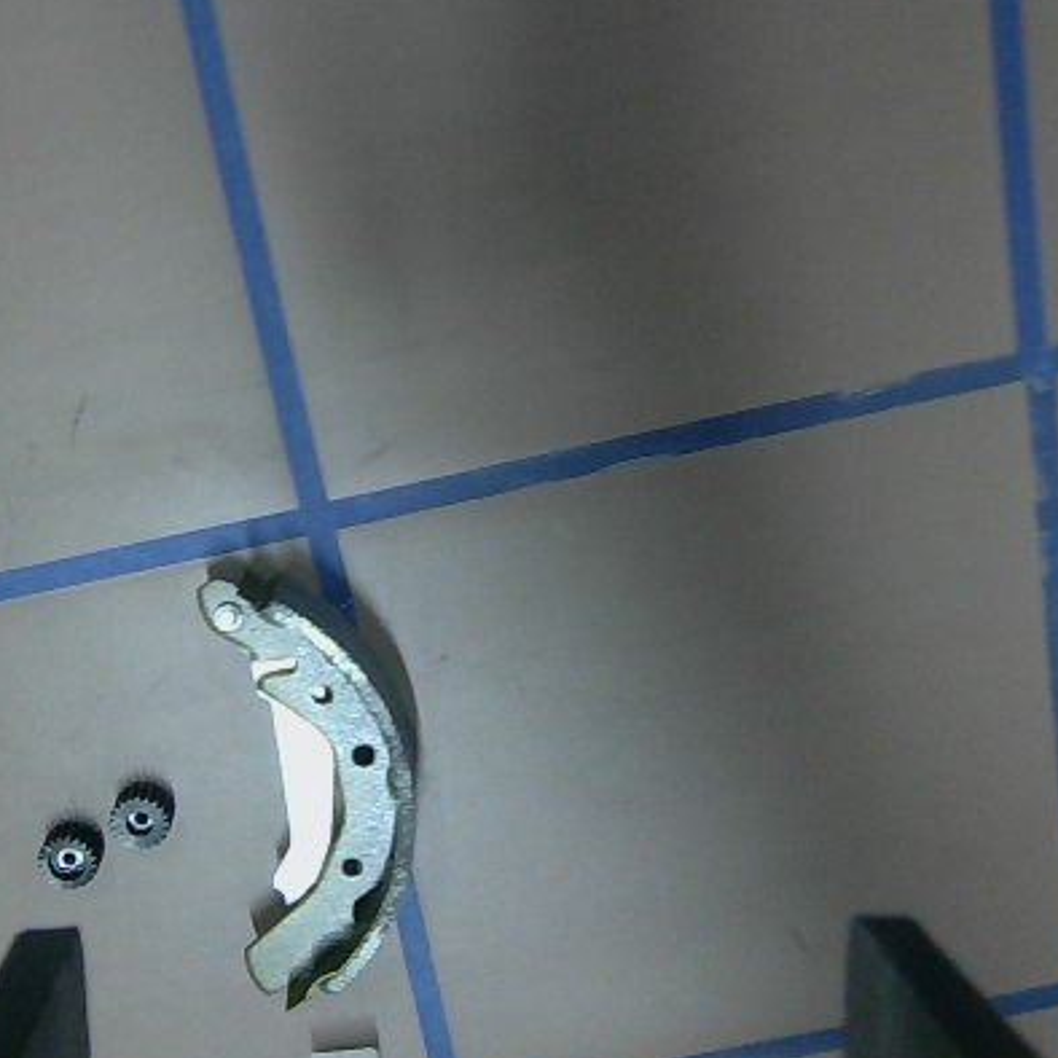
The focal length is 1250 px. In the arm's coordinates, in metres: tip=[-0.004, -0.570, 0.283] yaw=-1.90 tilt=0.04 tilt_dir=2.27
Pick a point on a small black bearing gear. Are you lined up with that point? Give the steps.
Small black bearing gear: at (71, 852)
Where the gripper would land: (420, 540)
Gap right in the image ≈ -0.133 m
Gap up in the image ≈ -0.116 m
Image right, in the arm's axes = (cos(yaw), sin(yaw)) = (cos(-1.90), sin(-1.90)) = (-0.323, -0.946)
Image up, in the arm's axes = (-sin(yaw), cos(yaw)) = (0.946, -0.323)
Move = gap right × image right + gap up × image up = -0.133 × (-0.323, -0.946) + (-0.116) × (0.946, -0.323) = (-0.067, 0.163) m
Goal = tip + move = (-0.004, -0.570) + (-0.067, 0.163) = (-0.071, -0.407) m
Length of the move = √((-0.067)² + 0.163²) = 0.176 m
Lined up (within 0.02 m)? 0.176 ≥ 0.02, so no
